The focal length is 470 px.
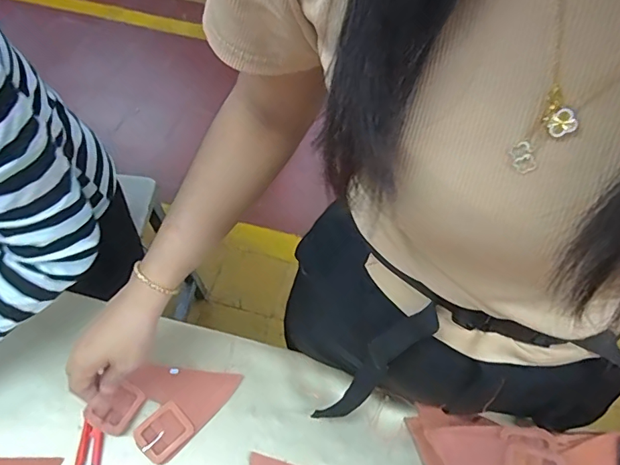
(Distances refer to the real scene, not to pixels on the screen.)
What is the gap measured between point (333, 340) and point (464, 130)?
0.33 meters

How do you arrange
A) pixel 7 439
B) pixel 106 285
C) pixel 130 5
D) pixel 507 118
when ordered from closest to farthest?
pixel 507 118 → pixel 7 439 → pixel 106 285 → pixel 130 5

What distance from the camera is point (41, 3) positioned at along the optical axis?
7.268 feet

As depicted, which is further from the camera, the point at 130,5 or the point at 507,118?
the point at 130,5

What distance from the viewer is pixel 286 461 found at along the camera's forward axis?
0.49 metres

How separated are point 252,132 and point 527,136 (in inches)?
9.92

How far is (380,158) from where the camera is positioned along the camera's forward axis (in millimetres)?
225

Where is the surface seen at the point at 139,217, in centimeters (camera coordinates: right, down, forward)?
(-32.9, -3.0, 90.8)

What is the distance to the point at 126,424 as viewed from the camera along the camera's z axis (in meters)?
0.49

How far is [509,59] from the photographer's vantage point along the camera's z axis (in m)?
0.20

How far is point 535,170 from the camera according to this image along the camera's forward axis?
214 millimetres

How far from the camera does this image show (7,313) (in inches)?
18.46

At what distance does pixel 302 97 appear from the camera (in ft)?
1.34

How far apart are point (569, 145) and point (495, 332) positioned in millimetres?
195

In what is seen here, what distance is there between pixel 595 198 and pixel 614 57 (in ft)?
0.19

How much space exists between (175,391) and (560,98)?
1.555 ft

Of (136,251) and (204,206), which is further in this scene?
(136,251)

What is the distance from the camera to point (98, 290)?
0.73 meters

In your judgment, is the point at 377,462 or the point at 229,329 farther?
the point at 229,329

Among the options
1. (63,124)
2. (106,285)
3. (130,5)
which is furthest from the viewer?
(130,5)

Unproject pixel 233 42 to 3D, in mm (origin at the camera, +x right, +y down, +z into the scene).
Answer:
(-48, -118, 293)

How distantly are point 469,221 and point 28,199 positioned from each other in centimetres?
37.1

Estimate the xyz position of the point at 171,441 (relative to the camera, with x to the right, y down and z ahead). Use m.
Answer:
(-0.145, 0.219, 0.489)
